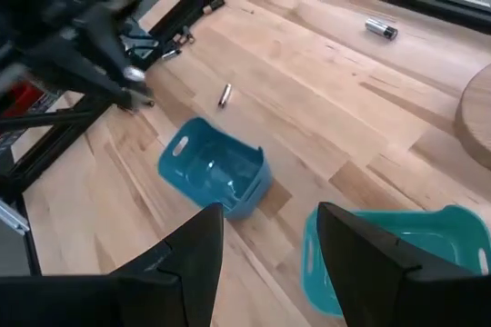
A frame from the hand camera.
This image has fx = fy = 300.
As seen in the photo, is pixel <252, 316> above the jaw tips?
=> No.
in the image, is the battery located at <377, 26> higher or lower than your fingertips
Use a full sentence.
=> In the image, the battery located at <377, 26> appears higher than the fingertips.
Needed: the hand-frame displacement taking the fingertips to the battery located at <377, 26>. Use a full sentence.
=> To land the fingertips on the battery located at <377, 26>, translate the gripper 18.1 cm right, 9.3 cm up and 38.0 cm forward.
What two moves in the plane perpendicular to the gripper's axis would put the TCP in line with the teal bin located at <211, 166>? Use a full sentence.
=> The in-plane displacement from the gripper axis to the teal bin located at <211, 166> amounts to 6.7 cm left and 10.9 cm down.
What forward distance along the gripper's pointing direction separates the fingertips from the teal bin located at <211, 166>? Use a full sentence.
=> For the fingertips to be even with the teal bin located at <211, 166>, the arm must advance 33.0 cm.
